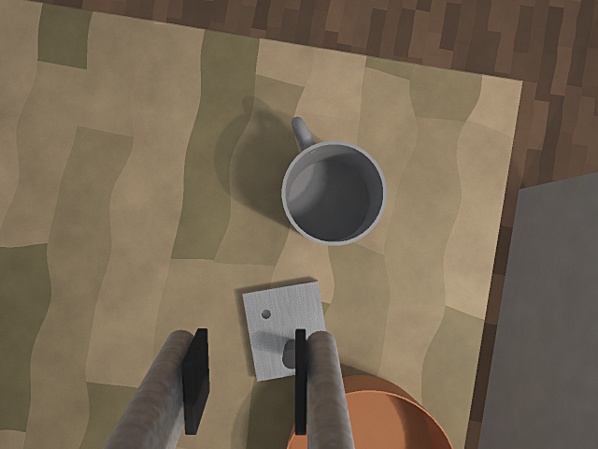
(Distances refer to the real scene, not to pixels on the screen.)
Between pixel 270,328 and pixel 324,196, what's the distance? 14.3 cm
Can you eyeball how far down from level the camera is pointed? 88 degrees
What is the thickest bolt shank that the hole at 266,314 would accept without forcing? 0.9 cm
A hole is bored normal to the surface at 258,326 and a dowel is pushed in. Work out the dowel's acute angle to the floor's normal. 0 degrees
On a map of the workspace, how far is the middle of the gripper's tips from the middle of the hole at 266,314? 5.4 cm
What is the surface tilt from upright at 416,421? 90 degrees
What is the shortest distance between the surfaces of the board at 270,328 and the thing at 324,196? 3.7 cm
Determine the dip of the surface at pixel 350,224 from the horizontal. 0 degrees
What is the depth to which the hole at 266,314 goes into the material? 1.1 cm
